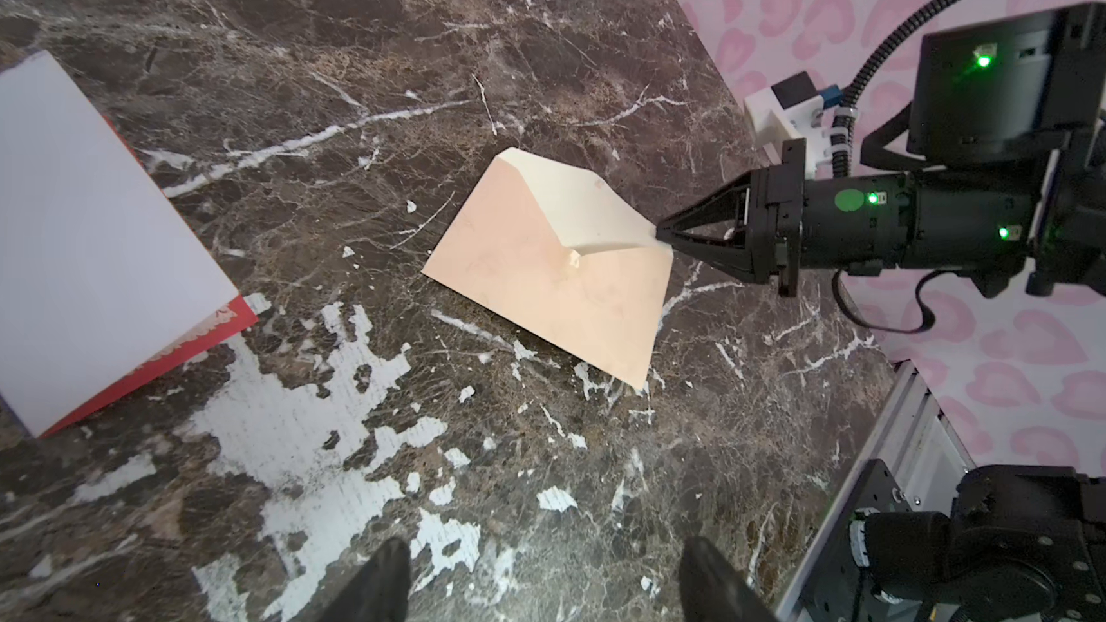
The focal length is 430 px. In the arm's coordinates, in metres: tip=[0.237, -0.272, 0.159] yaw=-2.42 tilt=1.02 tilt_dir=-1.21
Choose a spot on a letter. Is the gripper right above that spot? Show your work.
Letter: pixel (69, 242)
Spot straight below the gripper: (387, 552)
Gap right in the image ~ -0.147 m
Gap up in the image ~ 0.110 m
Image right, in the arm's axes = (cos(yaw), sin(yaw)) = (cos(-2.42), sin(-2.42)) = (-0.751, -0.661)
Image up, in the arm's axes = (-sin(yaw), cos(yaw)) = (0.661, -0.751)
Move = gap right * image right + gap up * image up = -0.147 * (-0.751, -0.661) + 0.110 * (0.661, -0.751) = (0.183, 0.015) m
Goal = tip + move = (0.237, -0.272) + (0.183, 0.015) = (0.420, -0.257) m
Distance to move = sqrt(0.183**2 + 0.015**2) = 0.184 m
Lined up (within 0.02 m)? 0.184 >= 0.02, so no
